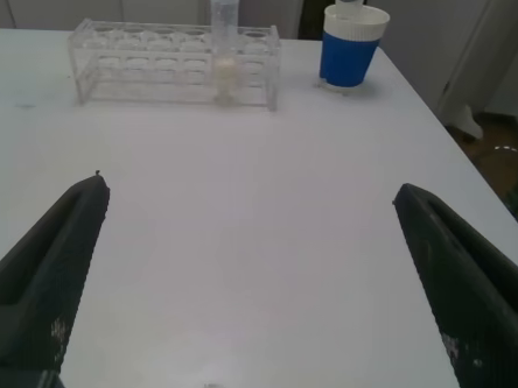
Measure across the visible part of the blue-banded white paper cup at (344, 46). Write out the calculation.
True size ~ 6.1 cm
Endpoints: (323, 45), (374, 49)
Apparent size = sqrt((374 - 323)**2 + (49 - 45)**2) = 51 px
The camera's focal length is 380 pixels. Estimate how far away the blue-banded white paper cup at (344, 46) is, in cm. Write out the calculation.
Depth = focal length * true size / apparent size = 380 * 6.1 / 51 = 45.5 cm
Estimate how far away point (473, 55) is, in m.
1.410
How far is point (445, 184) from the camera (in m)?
0.361
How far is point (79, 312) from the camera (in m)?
0.250
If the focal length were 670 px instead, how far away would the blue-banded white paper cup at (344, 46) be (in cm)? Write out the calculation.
Depth = focal length * true size / apparent size = 670 * 6.1 / 51 = 80.1 cm
